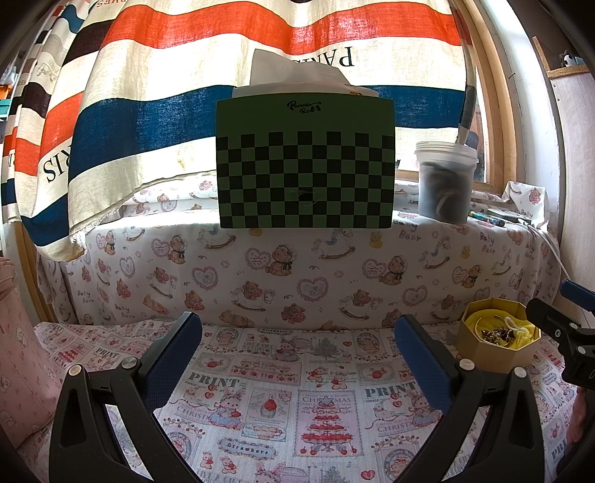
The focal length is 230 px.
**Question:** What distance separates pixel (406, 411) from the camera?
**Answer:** 14.9cm

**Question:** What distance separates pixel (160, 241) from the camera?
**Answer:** 25.5cm

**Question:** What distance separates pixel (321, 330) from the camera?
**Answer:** 28.3cm

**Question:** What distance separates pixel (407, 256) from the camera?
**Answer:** 24.6cm

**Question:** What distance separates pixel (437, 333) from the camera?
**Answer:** 25.1cm

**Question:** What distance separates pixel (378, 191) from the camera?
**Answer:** 20.5cm

